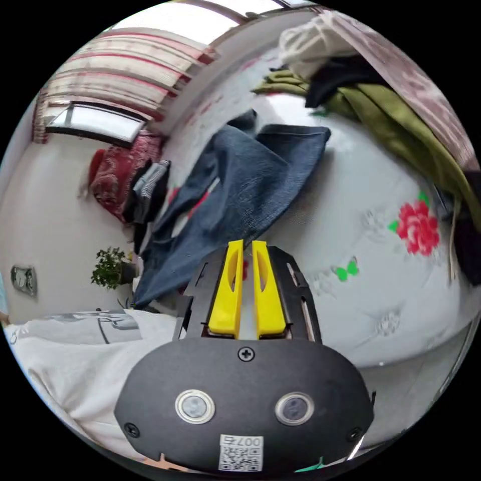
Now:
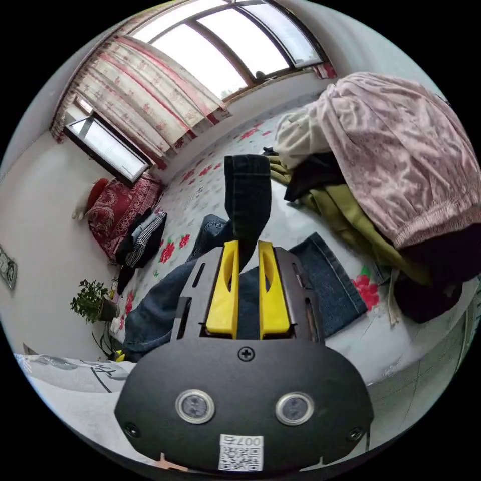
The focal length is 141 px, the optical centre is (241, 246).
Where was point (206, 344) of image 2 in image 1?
on the gripper
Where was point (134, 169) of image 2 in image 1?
[130, 130]
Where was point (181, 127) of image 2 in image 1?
[170, 75]
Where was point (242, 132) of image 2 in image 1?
[243, 64]
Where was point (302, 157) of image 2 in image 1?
[319, 61]
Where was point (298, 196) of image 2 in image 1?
[322, 100]
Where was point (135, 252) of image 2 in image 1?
[141, 206]
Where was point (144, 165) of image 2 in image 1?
[140, 123]
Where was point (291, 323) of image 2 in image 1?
on the gripper
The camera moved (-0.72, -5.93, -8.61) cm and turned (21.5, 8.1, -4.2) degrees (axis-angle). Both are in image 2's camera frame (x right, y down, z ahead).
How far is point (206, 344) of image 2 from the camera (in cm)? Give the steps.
Same point in image 1: it moves with the camera, so can't triangulate
Depth by eye: about 4.8 cm
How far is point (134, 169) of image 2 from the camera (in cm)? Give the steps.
Same point in image 1: (130, 130)
Lens distortion: too large to triangulate
Depth by eye: about 135.7 cm
